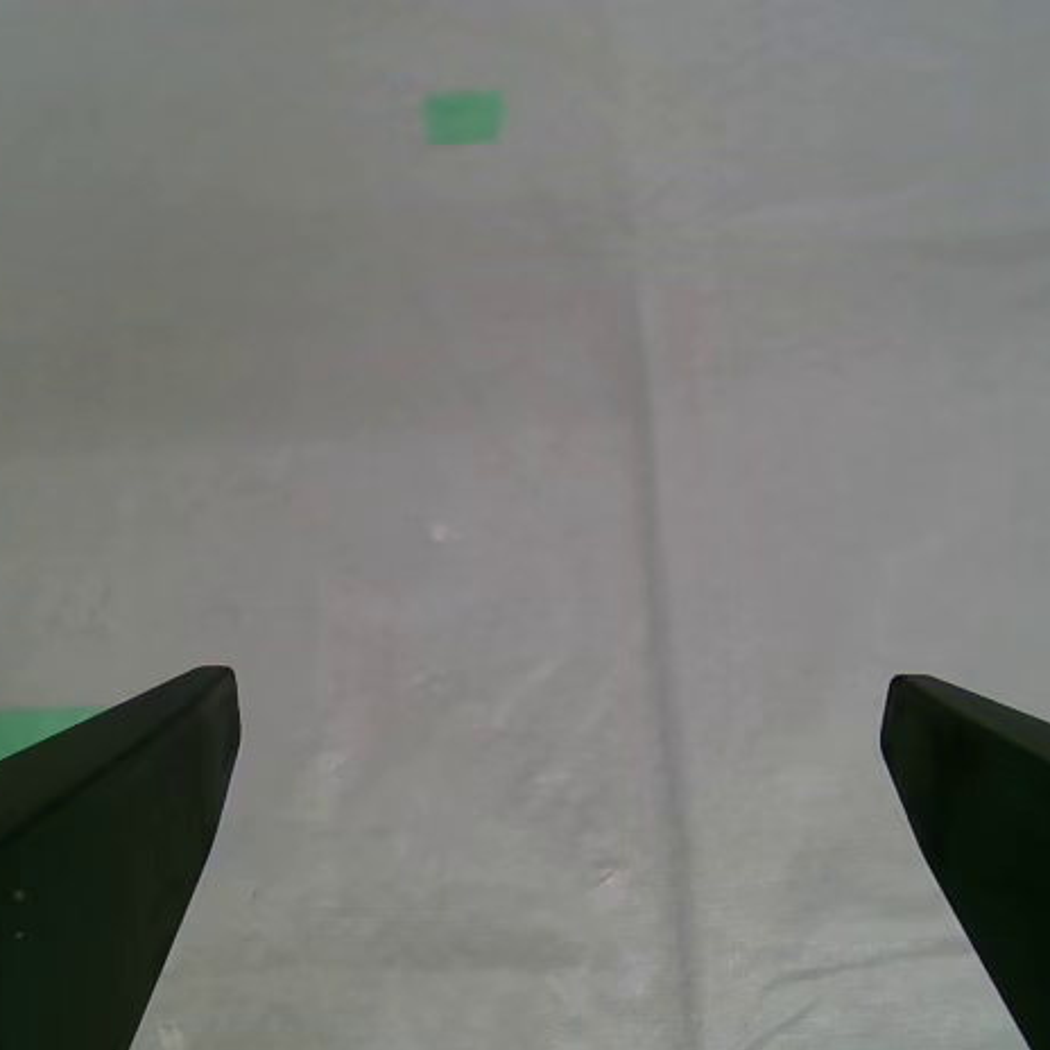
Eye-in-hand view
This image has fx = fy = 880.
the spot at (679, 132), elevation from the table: 0.0 cm.
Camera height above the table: 28.8 cm.
